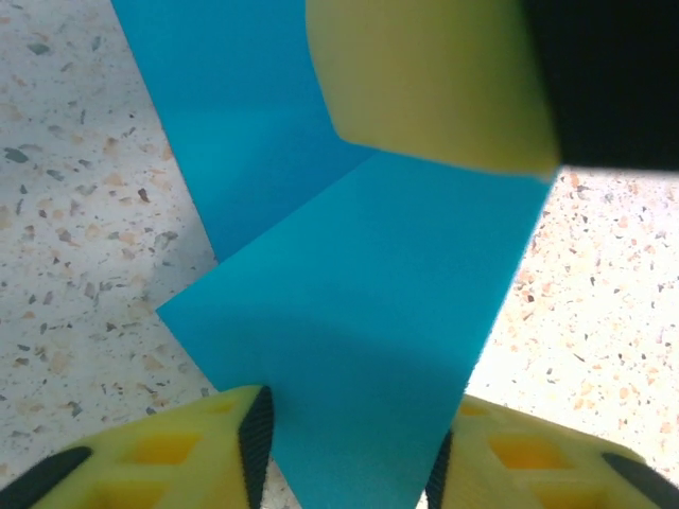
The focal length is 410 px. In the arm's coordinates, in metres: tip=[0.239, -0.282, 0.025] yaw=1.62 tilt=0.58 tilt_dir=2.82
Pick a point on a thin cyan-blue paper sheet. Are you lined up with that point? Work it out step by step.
Thin cyan-blue paper sheet: at (366, 382)
Spot straight below the gripper: (345, 405)
Offset right in the image ≈ 0.000 m
Offset up in the image ≈ 0.008 m
Image right, in the arm's axes = (cos(yaw), sin(yaw)) = (cos(1.62), sin(1.62)) = (-0.049, 0.999)
Image up, in the arm's axes = (-sin(yaw), cos(yaw)) = (-0.999, -0.049)
Move = offset right * image right + offset up * image up = 0.000 * (-0.049, 0.999) + 0.008 * (-0.999, -0.049) = (-0.008, 0.000) m
Target = tip + move = (0.239, -0.282) + (-0.008, 0.000) = (0.231, -0.282) m
Distance to move = sqrt((-0.008)^2 + 0.000^2) = 0.008 m
Lined up (within 0.02 m)? 0.008 < 0.02, so yes
